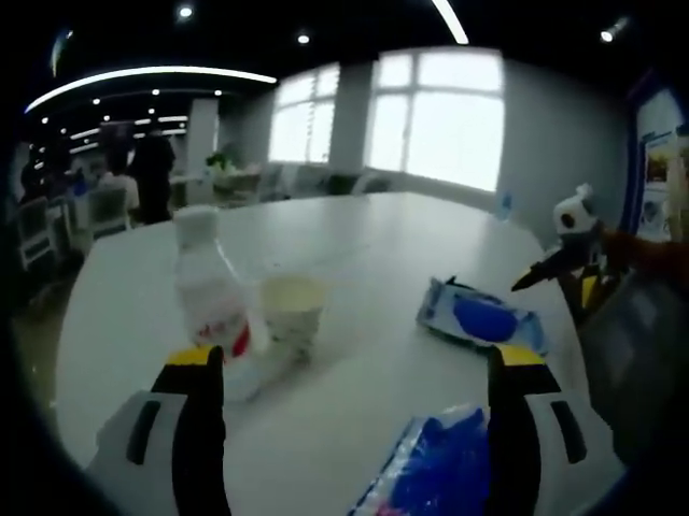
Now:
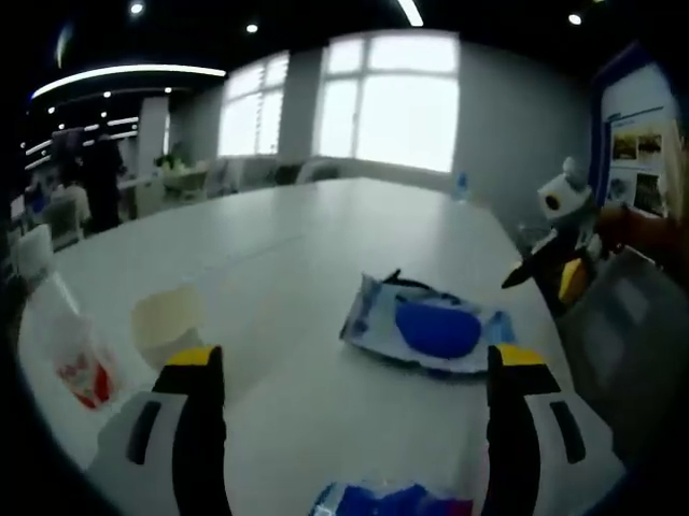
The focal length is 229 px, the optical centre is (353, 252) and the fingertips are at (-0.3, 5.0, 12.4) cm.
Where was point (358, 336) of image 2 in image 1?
[429, 319]
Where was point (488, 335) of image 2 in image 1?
[522, 330]
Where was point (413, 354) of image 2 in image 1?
[468, 335]
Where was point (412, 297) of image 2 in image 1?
[466, 296]
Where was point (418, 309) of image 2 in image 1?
[470, 304]
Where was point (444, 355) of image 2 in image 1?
[489, 339]
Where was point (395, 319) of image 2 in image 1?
[453, 310]
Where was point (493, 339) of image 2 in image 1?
[525, 331]
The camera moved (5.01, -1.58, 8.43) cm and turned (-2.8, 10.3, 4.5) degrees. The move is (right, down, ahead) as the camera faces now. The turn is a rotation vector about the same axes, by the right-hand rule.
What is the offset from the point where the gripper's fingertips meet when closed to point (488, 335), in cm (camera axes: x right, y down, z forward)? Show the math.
Same point in image 1: (522, 330)
Lens distortion: too large to triangulate
Depth ≈ 23.3 cm
Right of the camera ≈ 16.6 cm
Down from the camera ≈ 10.4 cm
Offset = (right, down, depth) - fingertips = (16.6, 10.4, 23.3) - (-0.3, 5.0, 12.4) = (16.9, 5.4, 10.9) cm
Would the fingertips close on that exact spot? no
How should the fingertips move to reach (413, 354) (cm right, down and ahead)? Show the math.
Same point in image 1: (468, 335)
Lens distortion: too large to triangulate
Depth ≈ 21.4 cm
Right of the camera ≈ 6.2 cm
Down from the camera ≈ 10.6 cm
Offset = (right, down, depth) - fingertips = (6.2, 10.6, 21.4) - (-0.3, 5.0, 12.4) = (6.5, 5.6, 9.0) cm
Would the fingertips close on that exact spot? no
